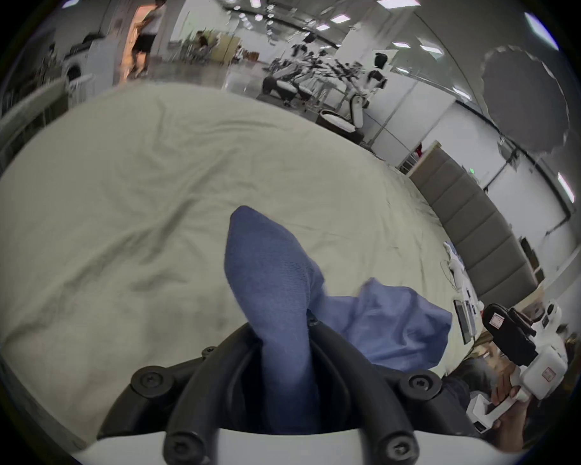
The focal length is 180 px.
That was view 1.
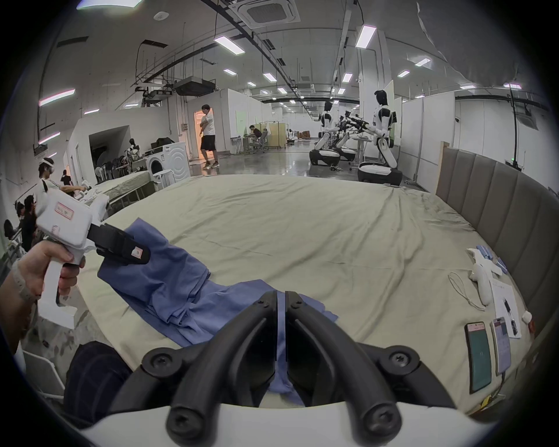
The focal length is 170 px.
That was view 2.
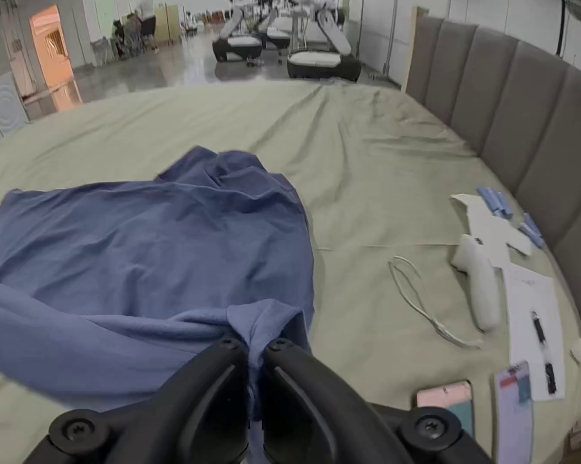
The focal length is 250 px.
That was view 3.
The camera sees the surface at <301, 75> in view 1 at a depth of 360.9 cm.
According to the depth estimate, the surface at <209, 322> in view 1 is 16.6 cm from the camera.
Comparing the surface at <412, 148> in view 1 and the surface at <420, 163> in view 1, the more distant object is the surface at <412, 148> in view 1.
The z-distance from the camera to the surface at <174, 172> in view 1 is 26.1 cm.
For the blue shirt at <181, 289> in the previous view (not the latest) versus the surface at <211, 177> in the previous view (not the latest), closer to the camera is the blue shirt at <181, 289> in the previous view (not the latest).
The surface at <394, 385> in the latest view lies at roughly 20.5 cm from the camera.
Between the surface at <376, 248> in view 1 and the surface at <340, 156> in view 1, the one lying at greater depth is the surface at <340, 156> in view 1.
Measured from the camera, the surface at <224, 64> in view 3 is 299.3 cm away.
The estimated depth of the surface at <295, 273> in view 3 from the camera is 26.8 cm.
